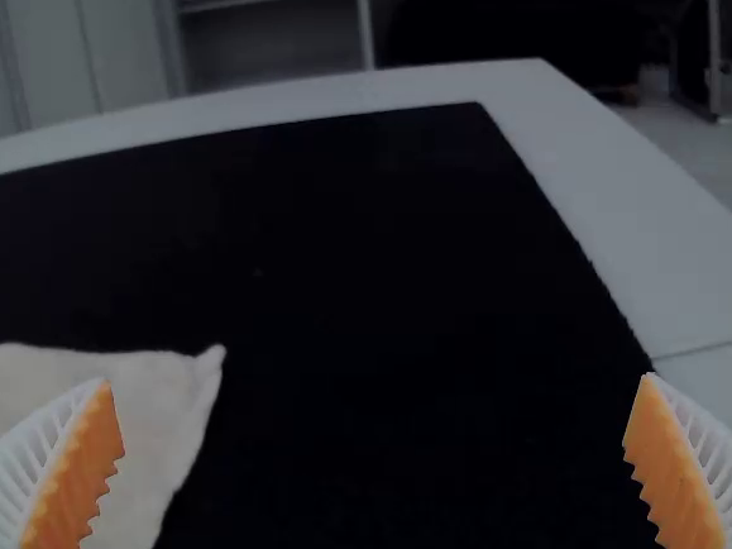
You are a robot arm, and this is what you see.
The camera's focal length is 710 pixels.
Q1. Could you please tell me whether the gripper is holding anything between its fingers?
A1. No, there is nothing held between the gripper's fingers.

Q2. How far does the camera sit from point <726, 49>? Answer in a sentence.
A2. Point <726, 49> sits about 351.7 cm away.

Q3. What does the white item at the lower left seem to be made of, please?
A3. Soft cloth or fabric

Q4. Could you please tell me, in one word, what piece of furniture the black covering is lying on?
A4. Table

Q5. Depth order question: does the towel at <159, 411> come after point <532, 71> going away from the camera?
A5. no

